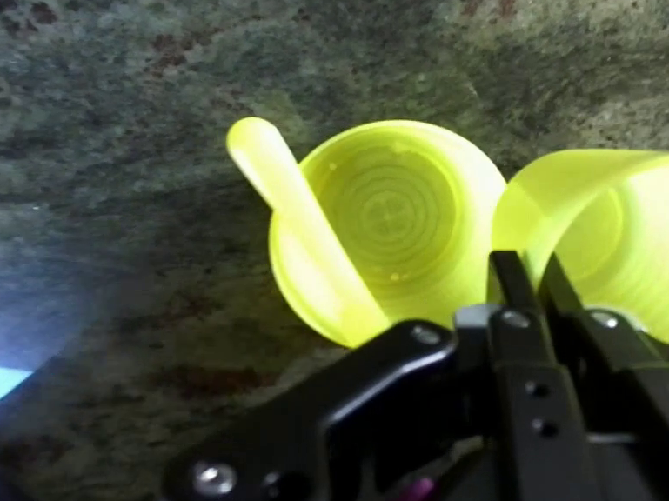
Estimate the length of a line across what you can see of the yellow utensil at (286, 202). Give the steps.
Real size ≈ 11.4 cm
Opposite edges: (241, 121), (358, 328)
Size in the image = √((358 − 241)² + (328 − 121)²) = 238 px
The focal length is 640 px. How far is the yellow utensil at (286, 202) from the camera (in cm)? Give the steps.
Depth = focal length × real size ÷ size in the image = 640 × 11.4 ÷ 238 = 30.7 cm
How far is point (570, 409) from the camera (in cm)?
9.3
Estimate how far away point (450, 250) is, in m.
0.357
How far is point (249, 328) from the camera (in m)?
0.363
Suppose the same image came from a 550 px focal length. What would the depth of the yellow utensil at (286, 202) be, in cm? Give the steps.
Depth = focal length × real size ÷ size in the image = 550 × 11.4 ÷ 238 = 26.3 cm
